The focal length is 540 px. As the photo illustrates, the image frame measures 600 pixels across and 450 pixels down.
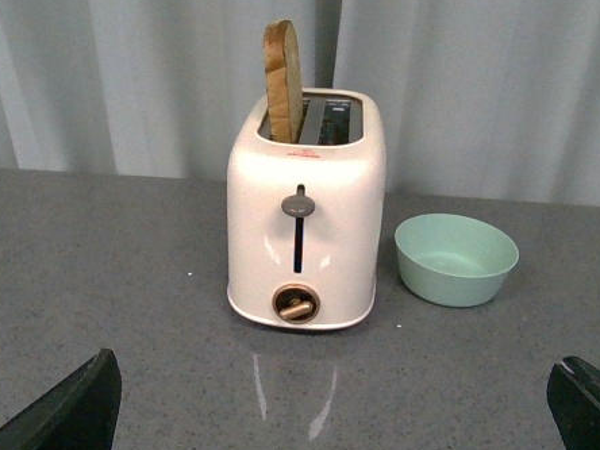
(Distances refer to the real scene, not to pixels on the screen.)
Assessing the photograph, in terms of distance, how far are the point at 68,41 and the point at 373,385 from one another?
0.577m

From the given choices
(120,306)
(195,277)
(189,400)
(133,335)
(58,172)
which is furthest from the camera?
(58,172)

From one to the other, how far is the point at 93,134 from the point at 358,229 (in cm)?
49.6

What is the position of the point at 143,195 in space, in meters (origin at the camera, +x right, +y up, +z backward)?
(-0.210, 0.040, -0.722)

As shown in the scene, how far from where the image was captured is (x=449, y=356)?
0.457 meters

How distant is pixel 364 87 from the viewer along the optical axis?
2.217ft

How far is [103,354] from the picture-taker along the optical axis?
0.313 ft

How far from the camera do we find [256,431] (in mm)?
378

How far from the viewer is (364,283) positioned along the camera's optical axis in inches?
17.72

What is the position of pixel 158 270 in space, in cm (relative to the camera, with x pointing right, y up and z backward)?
(-14.8, -4.8, -55.8)

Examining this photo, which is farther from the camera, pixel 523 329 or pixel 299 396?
pixel 523 329

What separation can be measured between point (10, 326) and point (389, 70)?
1.669ft

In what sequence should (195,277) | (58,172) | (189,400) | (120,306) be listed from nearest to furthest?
(189,400) < (120,306) < (195,277) < (58,172)

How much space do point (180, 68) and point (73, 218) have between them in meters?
0.234

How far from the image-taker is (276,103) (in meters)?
0.451

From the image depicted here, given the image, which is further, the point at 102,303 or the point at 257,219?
the point at 102,303

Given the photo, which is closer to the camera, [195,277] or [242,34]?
[195,277]

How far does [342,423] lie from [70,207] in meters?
0.473

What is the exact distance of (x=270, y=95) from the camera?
44.9cm

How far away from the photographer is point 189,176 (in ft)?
2.537

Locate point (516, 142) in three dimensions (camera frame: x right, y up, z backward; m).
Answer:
(0.279, 0.106, -0.711)

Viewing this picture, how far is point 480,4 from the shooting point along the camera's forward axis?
2.047 ft

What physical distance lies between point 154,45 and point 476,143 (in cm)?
42.3
